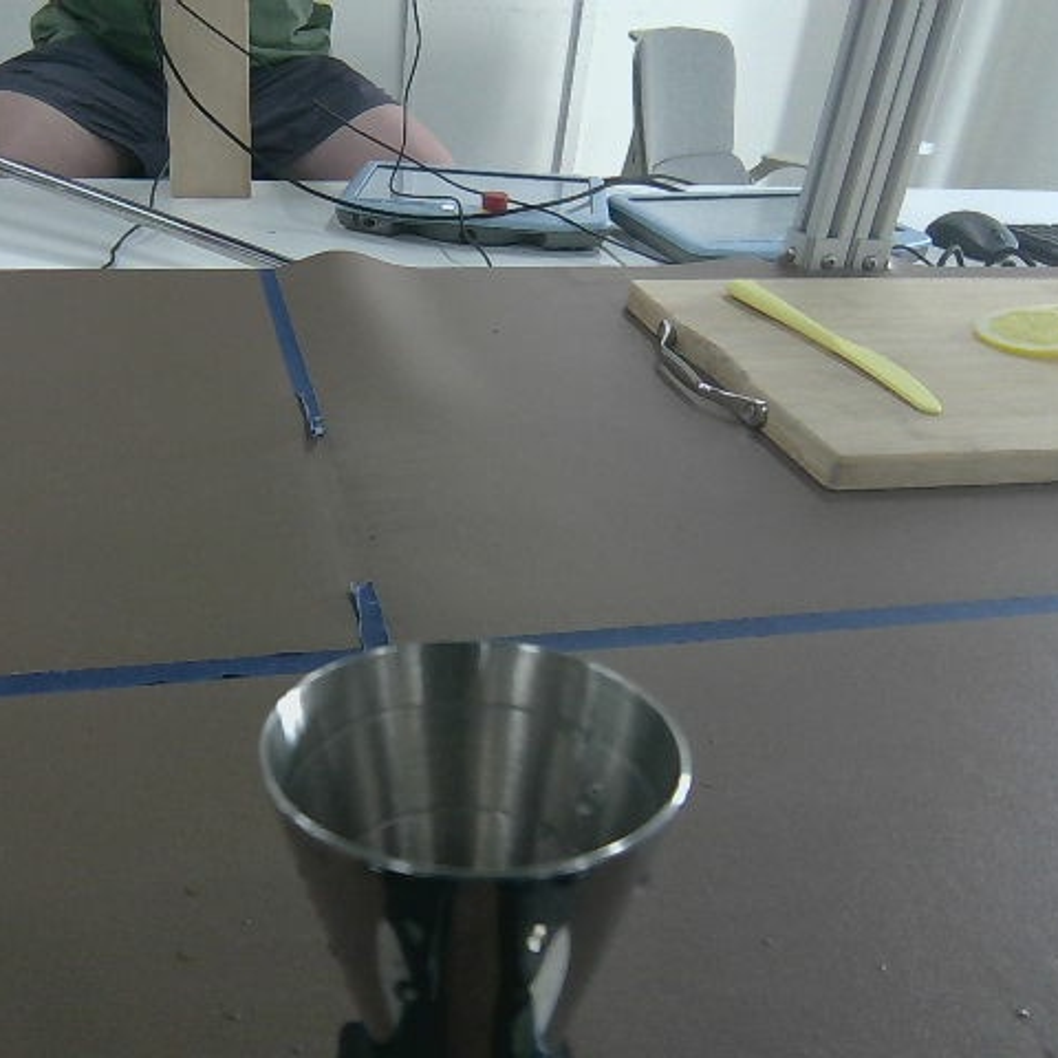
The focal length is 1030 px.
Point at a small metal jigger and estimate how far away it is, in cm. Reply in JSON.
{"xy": [477, 794], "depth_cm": 17.5}
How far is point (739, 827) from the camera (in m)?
0.276
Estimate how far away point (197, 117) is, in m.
1.159
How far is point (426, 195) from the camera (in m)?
1.142
